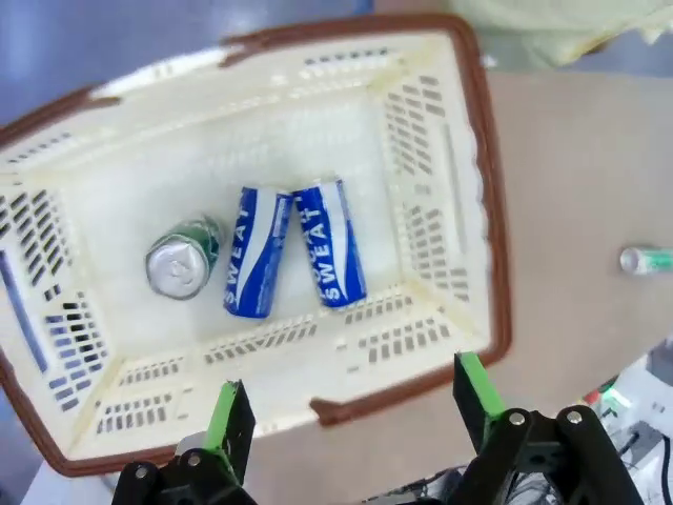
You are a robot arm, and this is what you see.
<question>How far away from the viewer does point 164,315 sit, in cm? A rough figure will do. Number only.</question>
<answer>40</answer>
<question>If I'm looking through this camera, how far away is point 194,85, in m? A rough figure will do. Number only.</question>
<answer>0.21</answer>
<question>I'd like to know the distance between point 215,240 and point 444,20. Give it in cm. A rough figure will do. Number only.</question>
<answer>26</answer>
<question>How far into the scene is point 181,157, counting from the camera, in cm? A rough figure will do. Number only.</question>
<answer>36</answer>
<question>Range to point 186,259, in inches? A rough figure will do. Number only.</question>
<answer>11</answer>
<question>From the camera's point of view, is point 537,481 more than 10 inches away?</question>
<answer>Yes</answer>
